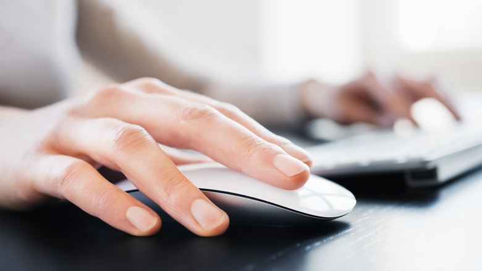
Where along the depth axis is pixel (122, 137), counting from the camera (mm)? 291 millimetres
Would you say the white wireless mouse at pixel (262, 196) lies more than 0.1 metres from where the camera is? yes
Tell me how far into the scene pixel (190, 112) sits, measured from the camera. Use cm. 30.6 centimetres
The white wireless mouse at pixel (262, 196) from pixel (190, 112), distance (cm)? 6.4 centimetres
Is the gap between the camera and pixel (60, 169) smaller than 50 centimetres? yes
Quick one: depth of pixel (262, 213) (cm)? 26.9 centimetres
